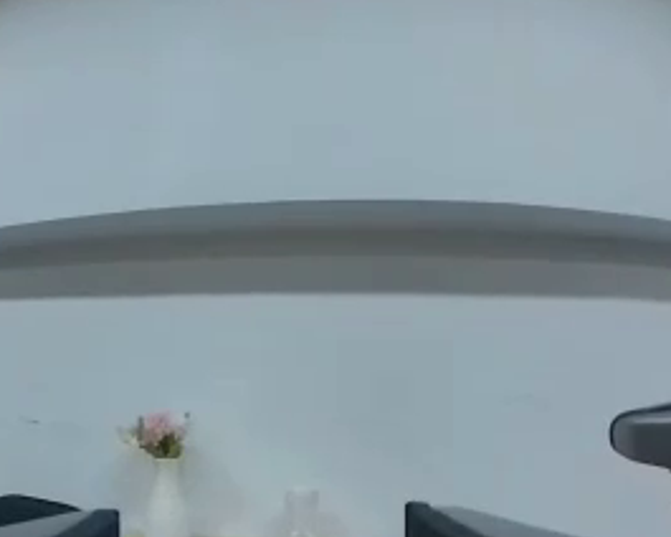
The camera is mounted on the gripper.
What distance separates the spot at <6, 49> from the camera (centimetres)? 102.9 centimetres.
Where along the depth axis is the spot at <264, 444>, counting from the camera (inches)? It's roughly 30.2 inches from the lens.
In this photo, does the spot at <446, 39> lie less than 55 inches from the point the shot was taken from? yes
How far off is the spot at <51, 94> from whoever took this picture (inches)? 36.3 inches, roughly.
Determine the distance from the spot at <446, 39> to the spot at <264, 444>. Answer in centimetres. Roughly 114.2 centimetres in a straight line.
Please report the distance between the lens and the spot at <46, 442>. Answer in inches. Its depth is about 28.4 inches.
